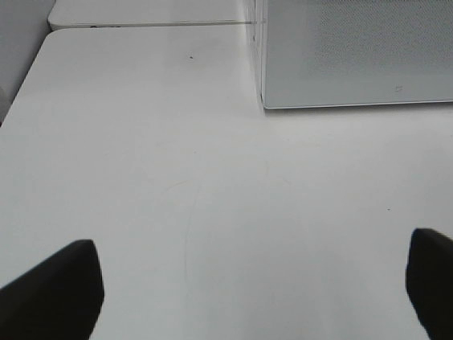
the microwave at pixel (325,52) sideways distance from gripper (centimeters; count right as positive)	+9.0
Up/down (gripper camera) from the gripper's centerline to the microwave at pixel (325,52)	up
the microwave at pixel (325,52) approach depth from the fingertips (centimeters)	39.6
